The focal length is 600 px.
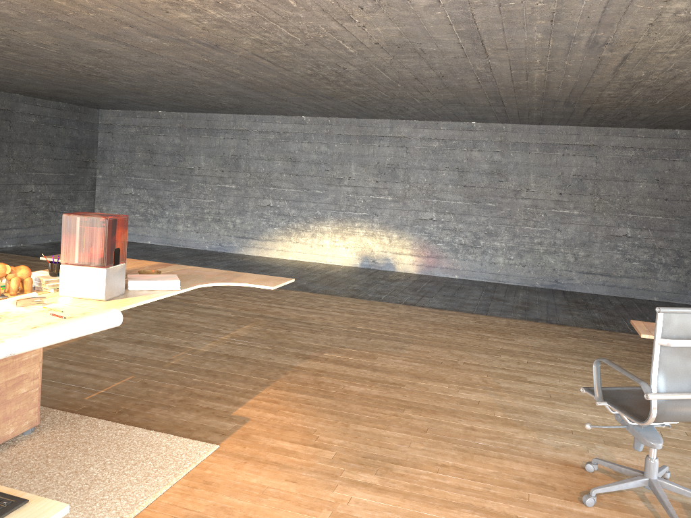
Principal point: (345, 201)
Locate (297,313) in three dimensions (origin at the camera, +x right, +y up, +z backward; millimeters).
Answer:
(-510, -1202, -6384)

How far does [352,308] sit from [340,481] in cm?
386

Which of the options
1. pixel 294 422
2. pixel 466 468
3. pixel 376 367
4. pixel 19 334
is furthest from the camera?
pixel 376 367

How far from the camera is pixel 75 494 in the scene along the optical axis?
2653 mm

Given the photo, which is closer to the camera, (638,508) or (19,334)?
(19,334)

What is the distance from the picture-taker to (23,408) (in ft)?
10.2

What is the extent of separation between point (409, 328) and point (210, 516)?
3.68 metres

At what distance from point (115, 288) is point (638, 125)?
26.0ft

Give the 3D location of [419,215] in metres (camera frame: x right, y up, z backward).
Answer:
(1.25, -0.24, -10.10)

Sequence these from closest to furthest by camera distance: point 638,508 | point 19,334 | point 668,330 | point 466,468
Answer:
point 19,334
point 668,330
point 638,508
point 466,468

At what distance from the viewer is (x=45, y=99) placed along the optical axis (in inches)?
419

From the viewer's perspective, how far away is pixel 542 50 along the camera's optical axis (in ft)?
14.4

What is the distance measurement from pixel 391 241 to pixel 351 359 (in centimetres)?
546

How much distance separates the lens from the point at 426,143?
1004 centimetres

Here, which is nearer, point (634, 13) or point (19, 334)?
point (19, 334)

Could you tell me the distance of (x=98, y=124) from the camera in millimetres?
11994

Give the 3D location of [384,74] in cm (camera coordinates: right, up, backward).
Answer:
(38, 124, -582)

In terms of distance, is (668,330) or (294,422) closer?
(668,330)

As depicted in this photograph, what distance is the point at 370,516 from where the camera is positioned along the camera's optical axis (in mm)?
2646

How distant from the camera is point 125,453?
306 centimetres

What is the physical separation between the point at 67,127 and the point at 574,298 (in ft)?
30.8

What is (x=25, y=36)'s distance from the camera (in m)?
5.09

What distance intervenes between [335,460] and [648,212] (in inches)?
300
